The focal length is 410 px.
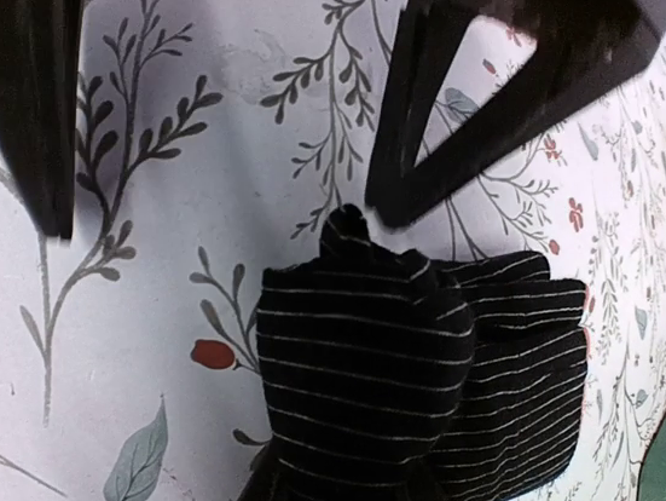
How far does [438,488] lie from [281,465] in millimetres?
30

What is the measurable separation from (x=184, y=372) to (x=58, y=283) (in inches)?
1.39

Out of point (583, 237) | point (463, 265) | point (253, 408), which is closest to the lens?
point (253, 408)

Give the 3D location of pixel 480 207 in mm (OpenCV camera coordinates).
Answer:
(53, -15, 140)

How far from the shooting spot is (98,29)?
0.265 ft

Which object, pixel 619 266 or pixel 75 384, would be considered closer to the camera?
pixel 75 384

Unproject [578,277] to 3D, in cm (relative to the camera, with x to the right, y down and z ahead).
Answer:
(11.9, 1.4, 17.5)

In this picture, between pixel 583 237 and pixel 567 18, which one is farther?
pixel 583 237

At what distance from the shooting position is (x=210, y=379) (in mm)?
92

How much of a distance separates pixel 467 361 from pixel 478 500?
0.220 feet

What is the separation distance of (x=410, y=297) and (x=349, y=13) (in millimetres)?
96

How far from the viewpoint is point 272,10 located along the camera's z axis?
10.4 centimetres

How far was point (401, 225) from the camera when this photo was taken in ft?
0.335

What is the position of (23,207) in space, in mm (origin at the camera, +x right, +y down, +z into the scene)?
(-68, -9, 73)

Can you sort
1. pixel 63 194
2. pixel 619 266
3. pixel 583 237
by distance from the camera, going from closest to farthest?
pixel 63 194
pixel 583 237
pixel 619 266

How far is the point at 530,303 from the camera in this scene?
114 millimetres

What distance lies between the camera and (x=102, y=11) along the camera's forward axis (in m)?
0.081

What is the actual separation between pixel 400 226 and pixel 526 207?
0.082m

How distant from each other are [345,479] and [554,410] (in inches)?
3.21

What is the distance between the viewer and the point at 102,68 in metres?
0.082

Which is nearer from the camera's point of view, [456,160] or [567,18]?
[567,18]

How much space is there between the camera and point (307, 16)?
0.361 feet

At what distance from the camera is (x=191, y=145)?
3.64 inches
